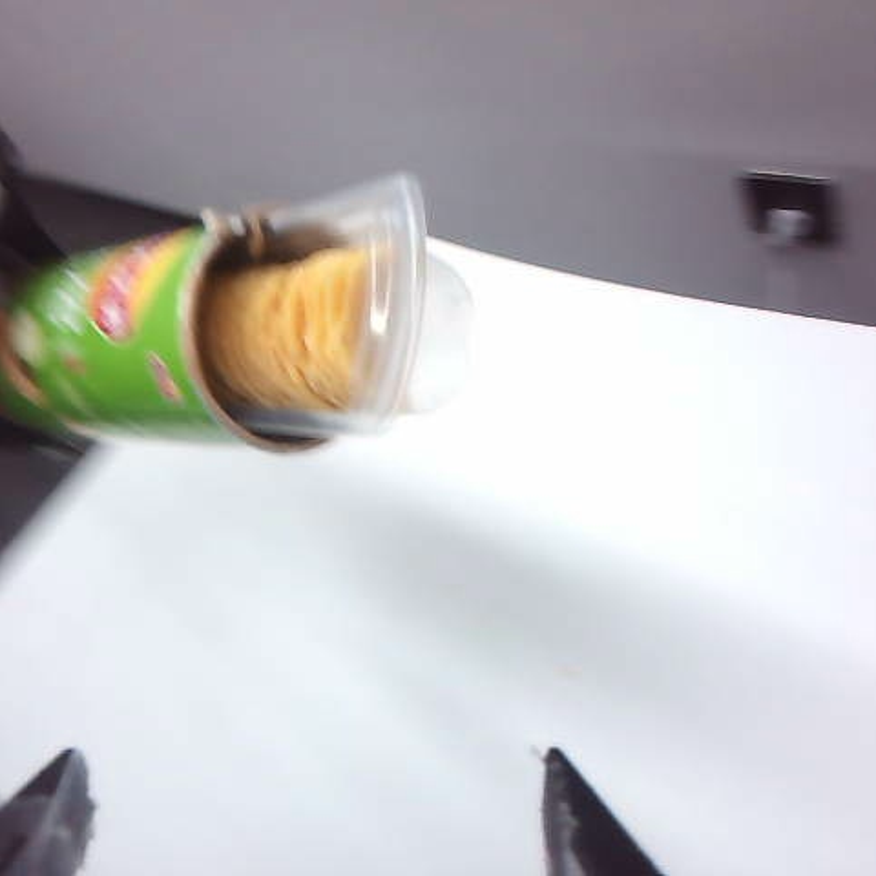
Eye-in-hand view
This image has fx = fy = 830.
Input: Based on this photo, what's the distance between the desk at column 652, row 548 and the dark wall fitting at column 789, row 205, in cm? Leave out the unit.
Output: 63
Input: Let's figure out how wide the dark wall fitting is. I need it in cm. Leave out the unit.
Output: 10
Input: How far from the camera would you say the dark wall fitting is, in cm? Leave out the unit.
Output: 87
